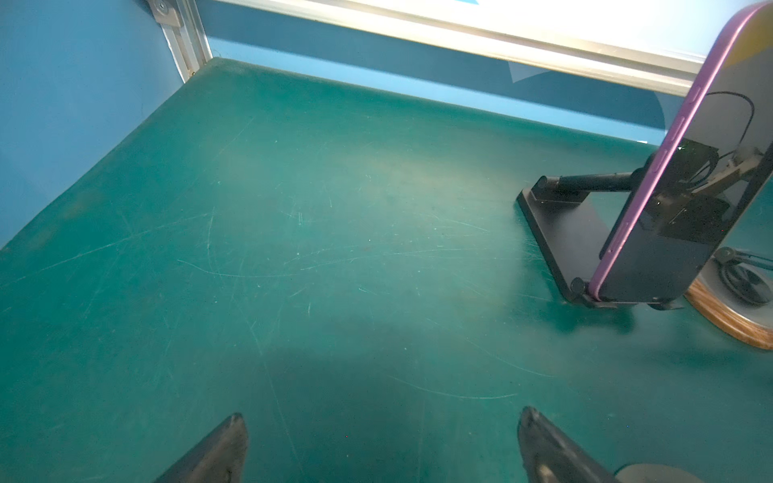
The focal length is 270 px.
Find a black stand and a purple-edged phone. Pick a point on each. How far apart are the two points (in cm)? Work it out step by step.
Black stand: pixel (570, 232), depth: about 23.6 cm
Purple-edged phone: pixel (664, 245), depth: about 16.2 cm
Gap in the image plane: about 1.7 cm
Depth gap = 23.6 - 16.2 = 7.4 cm
Distance = sqrt(gap in the image plane^2 + depth gap^2) = sqrt(1.7^2 + 7.4^2) = 7.6 cm
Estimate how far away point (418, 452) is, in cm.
14.1
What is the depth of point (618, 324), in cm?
19.9
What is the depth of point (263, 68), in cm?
34.3
